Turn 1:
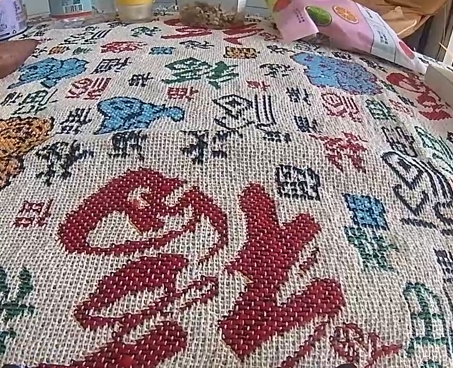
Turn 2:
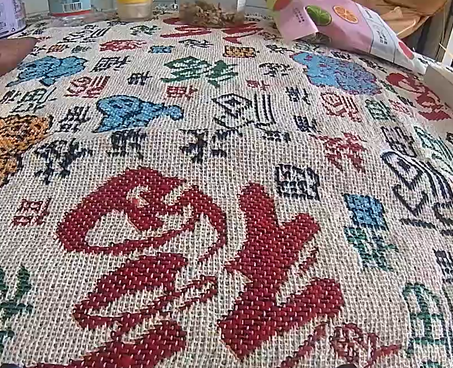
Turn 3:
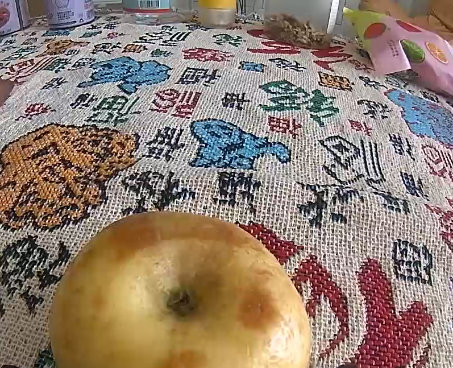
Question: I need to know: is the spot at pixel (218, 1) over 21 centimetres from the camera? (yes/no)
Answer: Yes

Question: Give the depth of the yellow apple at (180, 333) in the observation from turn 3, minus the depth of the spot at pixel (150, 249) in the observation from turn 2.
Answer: -6.2 centimetres

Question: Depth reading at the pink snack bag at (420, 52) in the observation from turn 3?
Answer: 31.7 centimetres

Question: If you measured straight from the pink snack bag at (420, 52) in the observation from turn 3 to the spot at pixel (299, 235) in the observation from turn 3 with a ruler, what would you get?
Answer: 29.7 centimetres

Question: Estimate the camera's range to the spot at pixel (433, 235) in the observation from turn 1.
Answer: 16.6 centimetres

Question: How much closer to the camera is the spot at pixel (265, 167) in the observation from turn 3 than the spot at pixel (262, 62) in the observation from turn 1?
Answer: 12.8 centimetres

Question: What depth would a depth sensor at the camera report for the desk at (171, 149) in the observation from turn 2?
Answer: 18.0 centimetres

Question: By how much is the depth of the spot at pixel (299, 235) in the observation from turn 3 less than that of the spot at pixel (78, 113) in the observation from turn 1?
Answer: 6.8 centimetres

